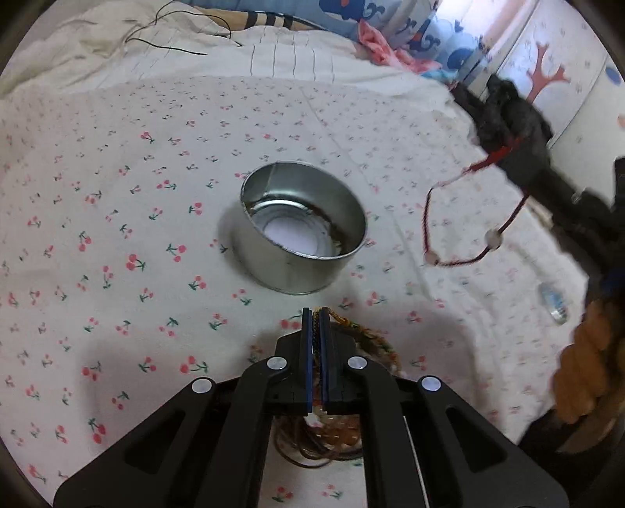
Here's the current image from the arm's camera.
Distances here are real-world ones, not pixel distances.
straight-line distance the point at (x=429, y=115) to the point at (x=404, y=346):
27.9 inches.
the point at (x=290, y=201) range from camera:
8.8 inches.
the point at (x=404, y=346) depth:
7.2 inches.
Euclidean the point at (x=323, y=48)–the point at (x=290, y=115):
24.2 inches.
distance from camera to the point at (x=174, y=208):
7.0 inches.
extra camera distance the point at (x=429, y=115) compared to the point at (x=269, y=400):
20.6 inches.
